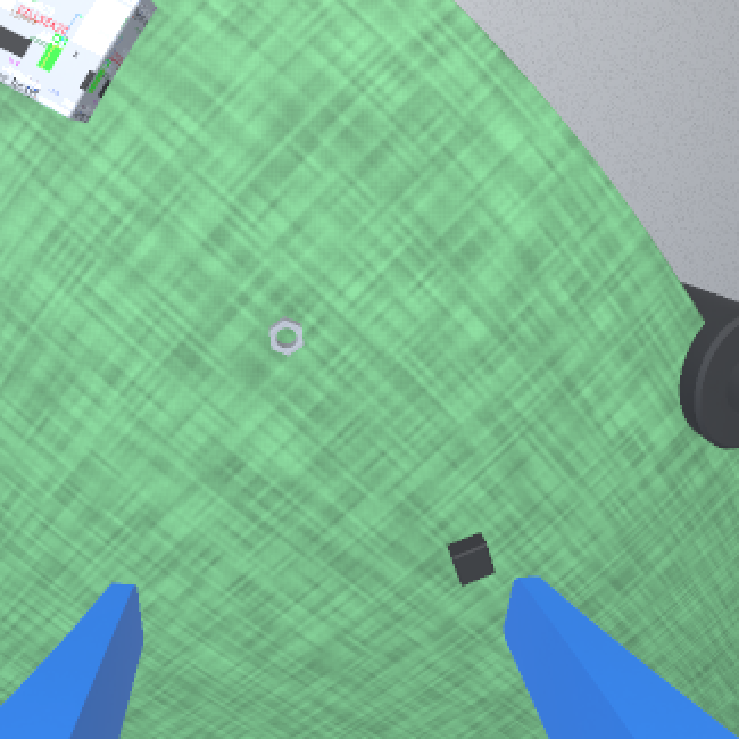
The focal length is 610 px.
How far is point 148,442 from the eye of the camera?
1.033 feet

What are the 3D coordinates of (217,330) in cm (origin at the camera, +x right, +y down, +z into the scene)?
(-7.7, -2.0, 30.2)

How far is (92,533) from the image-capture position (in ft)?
1.074

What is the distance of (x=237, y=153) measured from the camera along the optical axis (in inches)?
10.91

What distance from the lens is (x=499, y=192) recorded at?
301 millimetres

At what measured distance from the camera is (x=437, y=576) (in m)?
0.368

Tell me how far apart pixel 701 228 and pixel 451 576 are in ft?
3.331

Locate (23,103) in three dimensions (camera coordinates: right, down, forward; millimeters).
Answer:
(-168, -136, 251)

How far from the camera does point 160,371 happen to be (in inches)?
11.97

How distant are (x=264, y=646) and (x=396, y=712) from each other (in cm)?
12.2

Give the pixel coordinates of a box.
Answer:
(44, 23)

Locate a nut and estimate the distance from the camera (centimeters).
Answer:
[285,346], 30.4 centimeters

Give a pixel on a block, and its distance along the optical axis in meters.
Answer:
[471,558], 0.348 meters

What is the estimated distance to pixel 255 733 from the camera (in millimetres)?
396

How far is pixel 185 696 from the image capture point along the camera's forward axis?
14.83 inches
